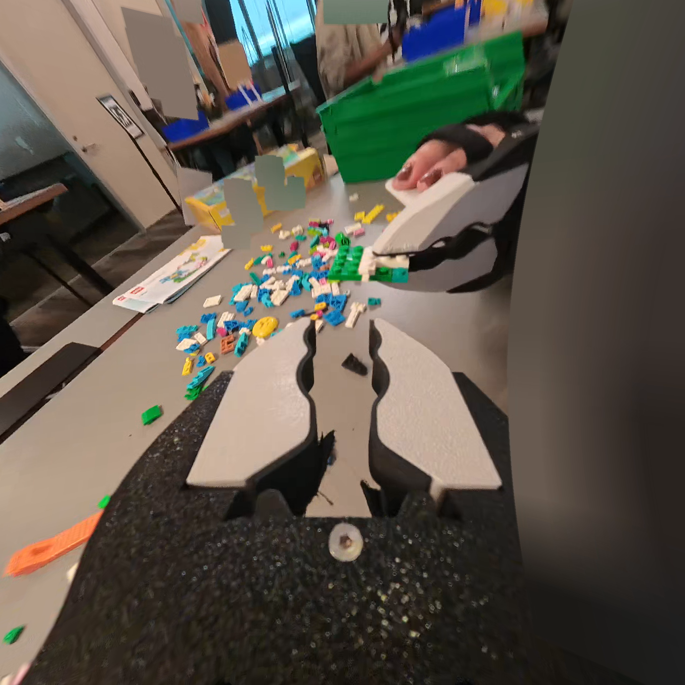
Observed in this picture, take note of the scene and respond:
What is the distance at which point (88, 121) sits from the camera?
3090mm

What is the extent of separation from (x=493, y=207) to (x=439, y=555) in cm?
16.7

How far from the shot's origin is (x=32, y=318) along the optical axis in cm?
267.9

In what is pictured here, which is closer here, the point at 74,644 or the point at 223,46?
the point at 74,644

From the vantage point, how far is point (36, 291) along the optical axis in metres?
2.936

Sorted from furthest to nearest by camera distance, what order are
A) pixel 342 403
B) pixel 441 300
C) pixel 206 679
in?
1. pixel 441 300
2. pixel 342 403
3. pixel 206 679

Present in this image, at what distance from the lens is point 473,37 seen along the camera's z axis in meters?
1.416

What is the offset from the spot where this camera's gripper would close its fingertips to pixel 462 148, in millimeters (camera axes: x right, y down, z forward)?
(65, -96, 12)

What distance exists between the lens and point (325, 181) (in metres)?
0.646

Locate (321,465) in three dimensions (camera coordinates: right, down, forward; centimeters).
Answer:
(-1.5, 8.8, 20.7)

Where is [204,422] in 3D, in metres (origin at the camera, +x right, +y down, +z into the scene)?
(-0.036, 0.021, 0.076)

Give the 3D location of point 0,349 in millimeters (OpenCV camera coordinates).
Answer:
(-1417, 30, 1191)

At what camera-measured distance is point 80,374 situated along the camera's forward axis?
386 mm

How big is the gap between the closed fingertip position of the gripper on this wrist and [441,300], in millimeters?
177

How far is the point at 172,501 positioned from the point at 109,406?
0.351 meters

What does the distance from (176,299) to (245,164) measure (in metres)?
3.075

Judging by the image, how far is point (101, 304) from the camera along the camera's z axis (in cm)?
53.4

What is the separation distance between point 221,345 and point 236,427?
0.284 meters

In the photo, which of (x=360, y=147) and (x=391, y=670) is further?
(x=360, y=147)

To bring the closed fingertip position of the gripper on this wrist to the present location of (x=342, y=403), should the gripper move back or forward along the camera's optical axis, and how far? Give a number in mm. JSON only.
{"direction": "forward", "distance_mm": 96}

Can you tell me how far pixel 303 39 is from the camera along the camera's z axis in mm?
1703

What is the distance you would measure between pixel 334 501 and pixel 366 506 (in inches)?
0.85

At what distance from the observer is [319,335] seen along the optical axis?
0.305 meters

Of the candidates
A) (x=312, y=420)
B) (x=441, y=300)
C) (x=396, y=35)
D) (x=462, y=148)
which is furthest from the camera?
(x=396, y=35)

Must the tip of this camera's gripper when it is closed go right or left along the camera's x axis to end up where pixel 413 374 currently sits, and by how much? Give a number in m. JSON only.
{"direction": "right", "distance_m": 0.023}

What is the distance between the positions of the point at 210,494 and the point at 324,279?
0.328 metres

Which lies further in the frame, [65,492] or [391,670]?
[65,492]
